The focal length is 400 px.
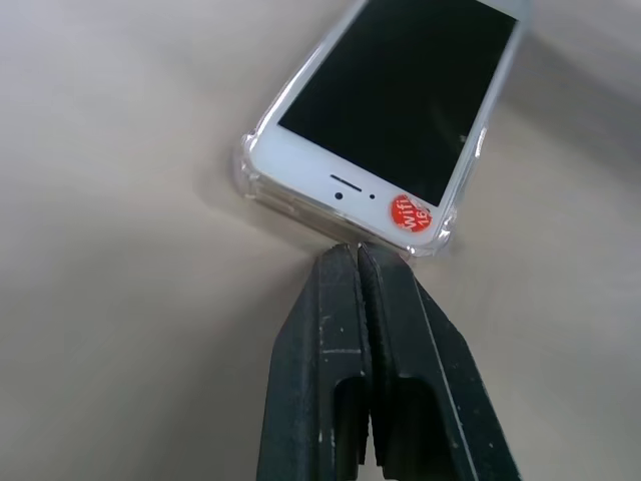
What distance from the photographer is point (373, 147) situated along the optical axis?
4.37 inches

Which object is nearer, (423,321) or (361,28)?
(423,321)

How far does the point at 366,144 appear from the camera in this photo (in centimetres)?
11.1

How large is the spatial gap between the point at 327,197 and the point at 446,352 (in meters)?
0.053

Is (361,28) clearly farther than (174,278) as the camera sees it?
Yes

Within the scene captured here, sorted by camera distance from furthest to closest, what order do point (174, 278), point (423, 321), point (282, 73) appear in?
point (282, 73) > point (174, 278) > point (423, 321)

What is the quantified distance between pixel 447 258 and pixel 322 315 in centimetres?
6.1

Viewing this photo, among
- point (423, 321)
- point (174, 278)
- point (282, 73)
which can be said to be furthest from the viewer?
point (282, 73)

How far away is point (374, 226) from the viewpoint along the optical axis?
102 millimetres

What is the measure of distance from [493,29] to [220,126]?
10.4 cm

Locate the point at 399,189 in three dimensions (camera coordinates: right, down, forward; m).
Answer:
(0.021, -0.014, 0.107)

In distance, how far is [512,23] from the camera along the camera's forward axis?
0.479ft

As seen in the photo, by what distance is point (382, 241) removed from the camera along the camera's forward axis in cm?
10.4

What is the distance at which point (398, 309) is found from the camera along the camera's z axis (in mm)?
66

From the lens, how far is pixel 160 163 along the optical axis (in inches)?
4.04

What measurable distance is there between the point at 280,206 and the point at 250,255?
0.015 m

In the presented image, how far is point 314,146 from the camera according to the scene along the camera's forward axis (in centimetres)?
10.6

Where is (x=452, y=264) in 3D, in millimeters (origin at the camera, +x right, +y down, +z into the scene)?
(38, 6, 113)

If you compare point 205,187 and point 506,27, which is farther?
point 506,27

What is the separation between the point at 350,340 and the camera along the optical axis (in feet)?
0.202

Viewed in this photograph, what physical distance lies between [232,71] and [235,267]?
0.062m

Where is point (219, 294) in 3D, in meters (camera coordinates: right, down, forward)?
(-0.024, 0.012, 0.094)
